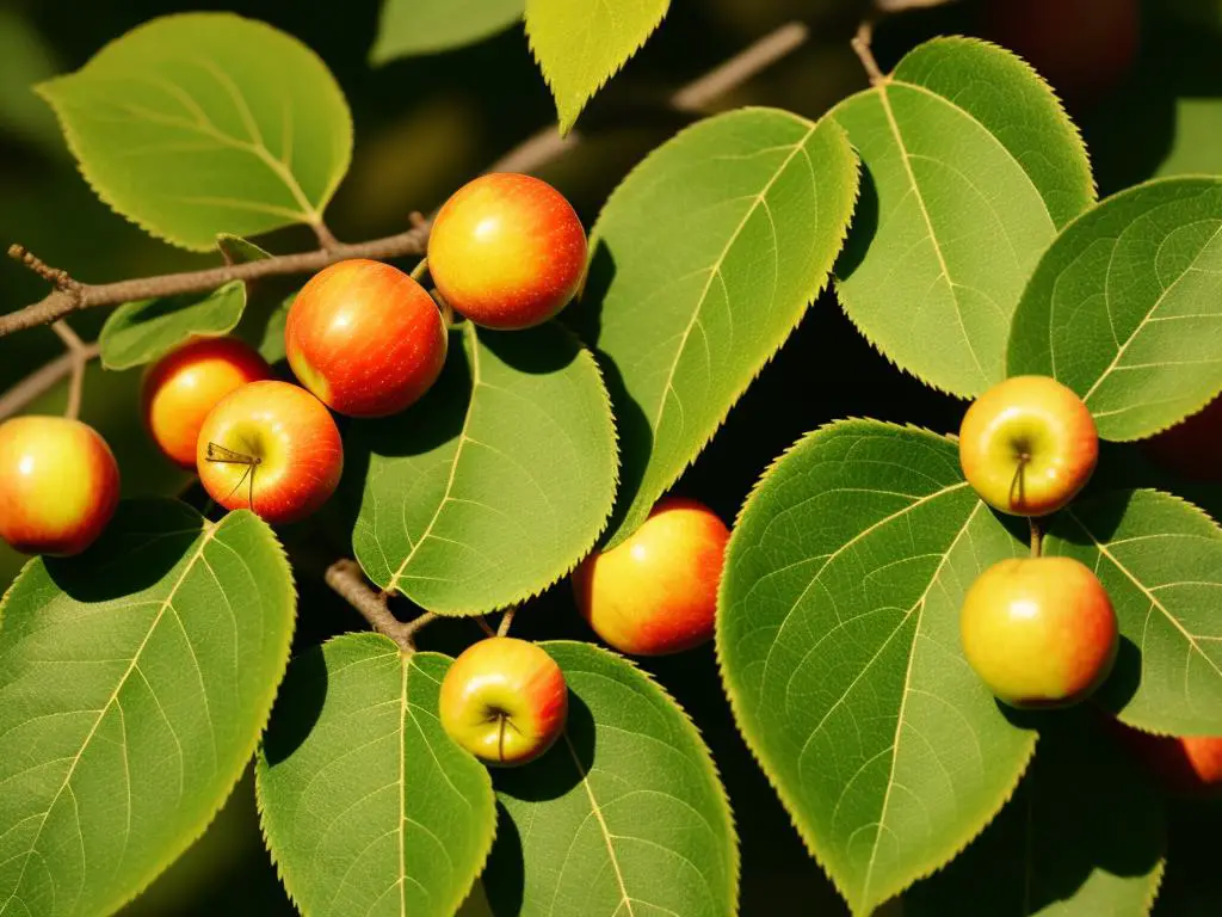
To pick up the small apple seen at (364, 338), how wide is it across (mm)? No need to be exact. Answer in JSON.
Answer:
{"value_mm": 28}
